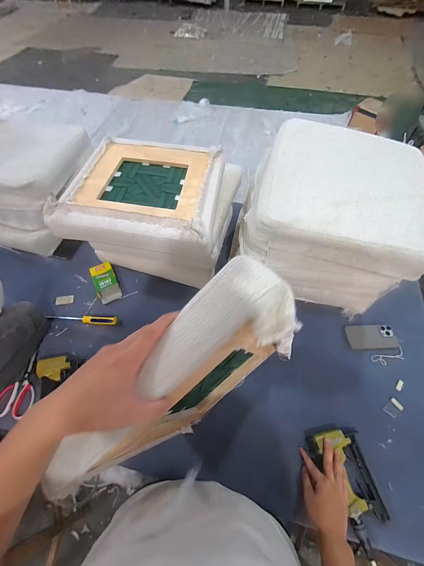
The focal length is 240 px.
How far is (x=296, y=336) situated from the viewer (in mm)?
817

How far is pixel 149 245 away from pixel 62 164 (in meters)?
0.602

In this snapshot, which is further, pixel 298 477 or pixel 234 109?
pixel 234 109

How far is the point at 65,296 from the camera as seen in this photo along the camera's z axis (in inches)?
36.05

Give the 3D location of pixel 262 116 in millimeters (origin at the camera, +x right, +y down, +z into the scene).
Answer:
(408, -1347, 1979)

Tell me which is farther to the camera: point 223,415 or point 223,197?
point 223,197

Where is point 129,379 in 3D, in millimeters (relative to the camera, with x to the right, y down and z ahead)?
(-100, 117, 297)

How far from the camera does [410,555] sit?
566 mm

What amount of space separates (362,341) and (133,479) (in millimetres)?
1042

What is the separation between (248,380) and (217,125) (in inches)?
76.20

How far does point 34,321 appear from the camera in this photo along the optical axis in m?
0.778

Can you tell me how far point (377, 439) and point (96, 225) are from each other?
999mm

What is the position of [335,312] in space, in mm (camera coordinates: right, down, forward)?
(451, 110, 896)

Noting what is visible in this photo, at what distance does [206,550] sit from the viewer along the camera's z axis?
28.9 centimetres

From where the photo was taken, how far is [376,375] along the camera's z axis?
0.775 m

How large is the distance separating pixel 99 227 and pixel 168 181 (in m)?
0.264

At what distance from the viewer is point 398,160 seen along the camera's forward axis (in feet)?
2.363

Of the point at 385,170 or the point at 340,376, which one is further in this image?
the point at 340,376

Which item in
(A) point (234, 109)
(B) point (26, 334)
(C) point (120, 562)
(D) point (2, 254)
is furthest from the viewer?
(A) point (234, 109)

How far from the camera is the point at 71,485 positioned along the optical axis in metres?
0.327

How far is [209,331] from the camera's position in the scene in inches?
12.21

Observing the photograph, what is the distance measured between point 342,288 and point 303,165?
0.375 metres

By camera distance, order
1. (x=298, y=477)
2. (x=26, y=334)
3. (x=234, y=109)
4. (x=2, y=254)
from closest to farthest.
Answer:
(x=298, y=477) → (x=26, y=334) → (x=2, y=254) → (x=234, y=109)
